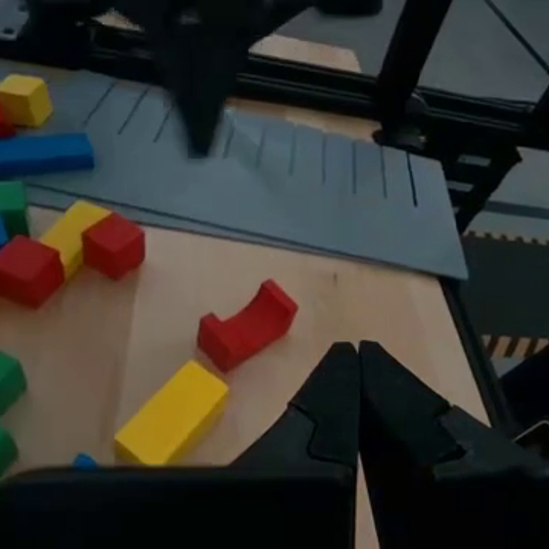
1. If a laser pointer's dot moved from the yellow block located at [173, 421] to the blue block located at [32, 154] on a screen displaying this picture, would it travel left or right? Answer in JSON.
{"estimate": "left"}
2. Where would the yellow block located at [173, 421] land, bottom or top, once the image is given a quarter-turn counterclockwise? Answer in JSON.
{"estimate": "bottom"}
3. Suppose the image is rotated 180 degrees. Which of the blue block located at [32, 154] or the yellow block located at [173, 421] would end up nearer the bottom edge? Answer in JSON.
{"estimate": "the blue block"}
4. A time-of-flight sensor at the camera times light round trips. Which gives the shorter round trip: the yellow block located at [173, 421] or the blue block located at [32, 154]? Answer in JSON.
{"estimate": "the yellow block"}
